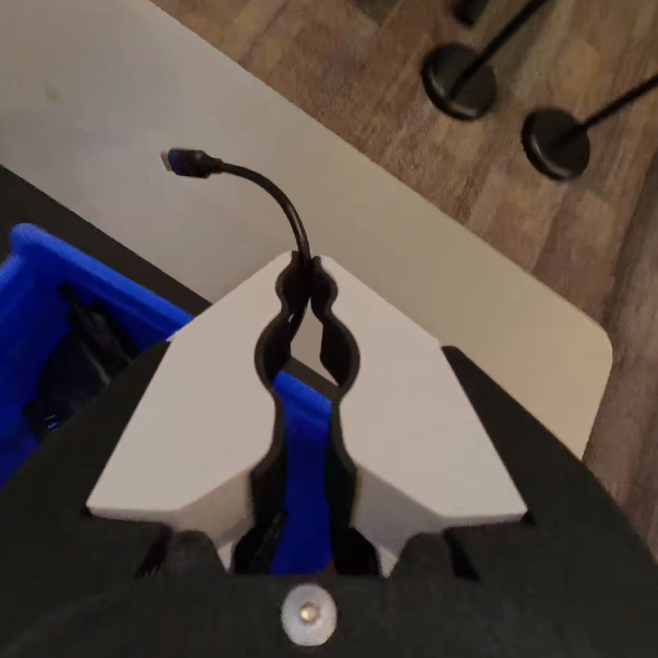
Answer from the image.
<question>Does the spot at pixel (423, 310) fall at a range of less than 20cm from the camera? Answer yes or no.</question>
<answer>No.</answer>
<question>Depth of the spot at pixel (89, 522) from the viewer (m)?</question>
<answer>About 0.063m.</answer>
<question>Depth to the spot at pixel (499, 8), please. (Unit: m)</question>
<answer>About 1.448m.</answer>
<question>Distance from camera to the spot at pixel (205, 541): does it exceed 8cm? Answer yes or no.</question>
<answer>No.</answer>
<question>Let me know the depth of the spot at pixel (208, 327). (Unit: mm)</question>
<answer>About 98mm.</answer>
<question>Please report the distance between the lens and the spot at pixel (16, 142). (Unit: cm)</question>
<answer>About 23.7cm.</answer>
